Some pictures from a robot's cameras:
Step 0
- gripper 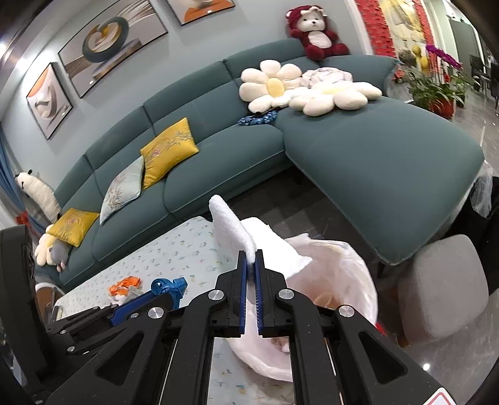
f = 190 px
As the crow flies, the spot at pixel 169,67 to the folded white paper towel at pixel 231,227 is 165.4cm.
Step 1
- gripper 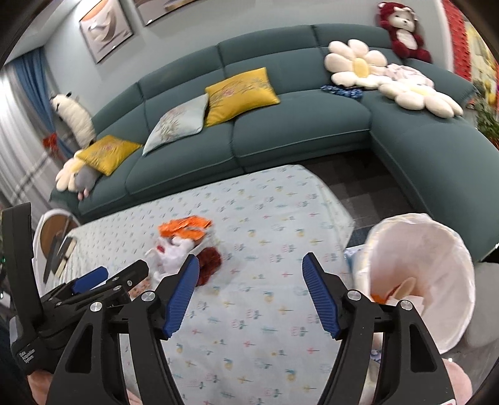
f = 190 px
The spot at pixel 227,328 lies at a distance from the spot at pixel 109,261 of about 44.0cm.
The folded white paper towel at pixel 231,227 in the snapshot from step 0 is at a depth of 14.3cm.
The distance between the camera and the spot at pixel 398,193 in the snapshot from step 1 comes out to 81.1cm.
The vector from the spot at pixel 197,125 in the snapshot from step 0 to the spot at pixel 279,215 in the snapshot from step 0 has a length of 84.6cm.
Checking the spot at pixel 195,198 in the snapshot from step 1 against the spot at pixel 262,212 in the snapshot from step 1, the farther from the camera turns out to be the spot at pixel 195,198 in the snapshot from step 1.
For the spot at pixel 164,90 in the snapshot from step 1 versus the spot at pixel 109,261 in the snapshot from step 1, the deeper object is the spot at pixel 164,90 in the snapshot from step 1.
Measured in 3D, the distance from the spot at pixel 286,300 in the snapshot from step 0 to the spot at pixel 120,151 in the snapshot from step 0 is 168.9cm.
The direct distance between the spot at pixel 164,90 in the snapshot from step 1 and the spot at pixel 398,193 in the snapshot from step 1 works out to 172.6cm.
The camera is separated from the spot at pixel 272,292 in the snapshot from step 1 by 29.4cm.
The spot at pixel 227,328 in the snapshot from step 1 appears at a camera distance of 27.1cm.
